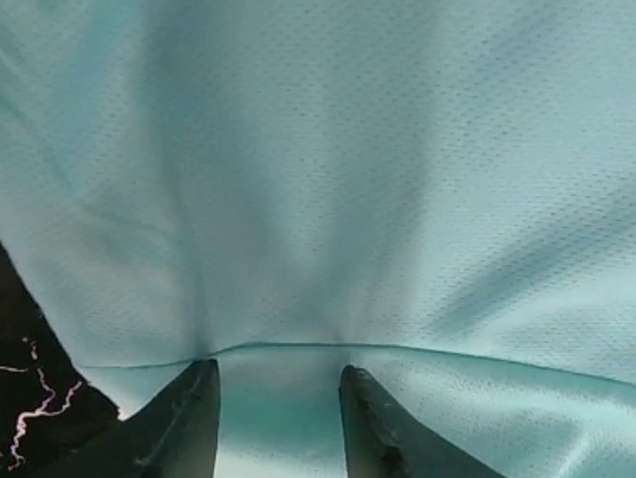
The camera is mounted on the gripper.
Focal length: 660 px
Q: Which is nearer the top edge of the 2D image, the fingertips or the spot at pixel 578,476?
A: the fingertips
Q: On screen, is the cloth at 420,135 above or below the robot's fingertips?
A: above
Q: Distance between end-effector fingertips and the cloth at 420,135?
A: 2.5 in
